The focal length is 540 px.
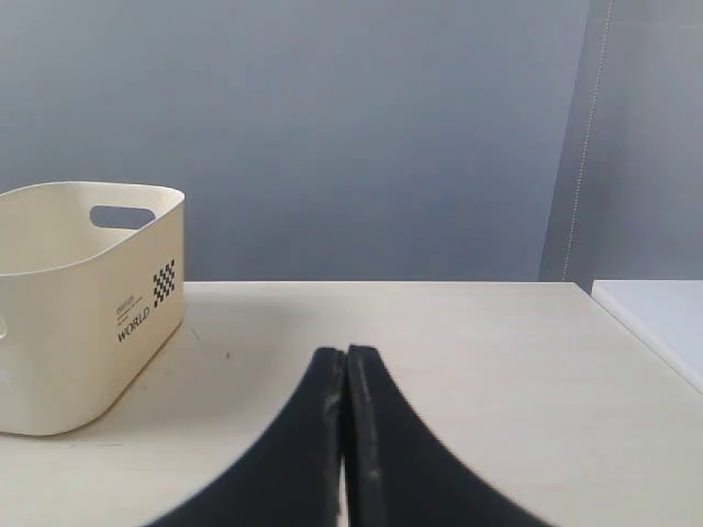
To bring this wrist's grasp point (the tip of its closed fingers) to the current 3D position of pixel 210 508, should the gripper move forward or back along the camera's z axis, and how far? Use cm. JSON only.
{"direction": "back", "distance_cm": 5.9}

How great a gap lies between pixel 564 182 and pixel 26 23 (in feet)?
2.990

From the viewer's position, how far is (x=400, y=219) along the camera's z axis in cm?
97.3

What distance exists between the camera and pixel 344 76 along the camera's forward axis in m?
0.876

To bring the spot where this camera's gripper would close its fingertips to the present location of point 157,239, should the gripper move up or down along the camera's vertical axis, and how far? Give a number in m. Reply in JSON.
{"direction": "up", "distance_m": 0.033}

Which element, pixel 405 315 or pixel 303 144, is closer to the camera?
pixel 405 315

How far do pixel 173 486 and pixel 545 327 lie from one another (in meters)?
0.404

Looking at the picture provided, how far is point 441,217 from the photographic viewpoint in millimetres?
978

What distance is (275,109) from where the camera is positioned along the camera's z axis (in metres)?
0.887

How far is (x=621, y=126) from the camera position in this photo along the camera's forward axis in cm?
94.4

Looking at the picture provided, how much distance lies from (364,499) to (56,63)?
95.7 cm

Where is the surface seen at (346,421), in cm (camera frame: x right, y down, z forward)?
(-0.1, 3.1, 9.4)

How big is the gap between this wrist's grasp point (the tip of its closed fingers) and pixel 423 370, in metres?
0.405

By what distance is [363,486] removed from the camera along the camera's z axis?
7.0 centimetres

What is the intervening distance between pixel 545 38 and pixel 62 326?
32.10 inches

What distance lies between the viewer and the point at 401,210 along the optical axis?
96.7 cm

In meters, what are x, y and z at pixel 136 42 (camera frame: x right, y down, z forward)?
(-0.328, -0.306, 0.841)

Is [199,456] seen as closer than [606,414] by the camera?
Yes

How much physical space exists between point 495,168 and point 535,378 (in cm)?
52.1

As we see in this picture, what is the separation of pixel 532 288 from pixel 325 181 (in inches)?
15.98

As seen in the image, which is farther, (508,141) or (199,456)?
(508,141)

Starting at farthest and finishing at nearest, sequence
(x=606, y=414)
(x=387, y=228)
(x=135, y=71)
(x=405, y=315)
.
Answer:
(x=387, y=228), (x=135, y=71), (x=405, y=315), (x=606, y=414)

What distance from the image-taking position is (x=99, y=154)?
35.59 inches

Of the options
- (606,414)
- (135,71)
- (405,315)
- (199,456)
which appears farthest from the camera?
(135,71)

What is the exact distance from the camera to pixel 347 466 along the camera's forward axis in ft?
0.318

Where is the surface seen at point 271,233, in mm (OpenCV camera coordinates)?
(-140, -14, 968)

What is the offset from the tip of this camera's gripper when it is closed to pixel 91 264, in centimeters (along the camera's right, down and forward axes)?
(-18.3, -1.5, 26.7)
